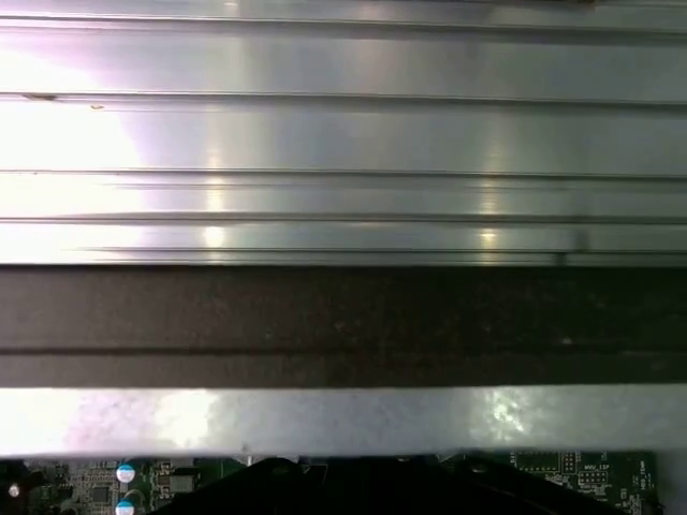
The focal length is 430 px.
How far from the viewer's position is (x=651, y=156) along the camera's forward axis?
0.229 meters

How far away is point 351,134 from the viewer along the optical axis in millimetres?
224

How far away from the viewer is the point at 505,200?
0.229 metres

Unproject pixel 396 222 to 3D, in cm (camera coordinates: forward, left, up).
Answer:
(23.1, -2.9, 2.2)

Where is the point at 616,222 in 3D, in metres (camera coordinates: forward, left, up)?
(0.232, -0.151, 0.022)

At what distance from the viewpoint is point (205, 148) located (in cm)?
22.3

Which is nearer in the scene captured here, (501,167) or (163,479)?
(163,479)

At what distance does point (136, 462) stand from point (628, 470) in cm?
21.9

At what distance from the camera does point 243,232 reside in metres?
0.230

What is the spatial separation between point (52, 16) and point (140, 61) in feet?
0.158

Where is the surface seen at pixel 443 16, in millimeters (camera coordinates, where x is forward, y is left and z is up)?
(225, -54, 132)

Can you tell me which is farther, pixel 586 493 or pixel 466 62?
pixel 466 62

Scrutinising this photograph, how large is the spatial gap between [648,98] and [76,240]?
31.8 centimetres

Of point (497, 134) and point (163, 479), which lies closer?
point (163, 479)

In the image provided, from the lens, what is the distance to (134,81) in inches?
8.60

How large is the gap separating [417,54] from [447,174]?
0.215ft

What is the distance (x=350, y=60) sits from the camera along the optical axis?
0.731 ft

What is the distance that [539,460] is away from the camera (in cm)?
19.1

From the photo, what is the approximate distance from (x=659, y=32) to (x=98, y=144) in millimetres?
305

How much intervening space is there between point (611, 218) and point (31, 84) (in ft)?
1.036

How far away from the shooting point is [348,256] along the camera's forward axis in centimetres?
23.2
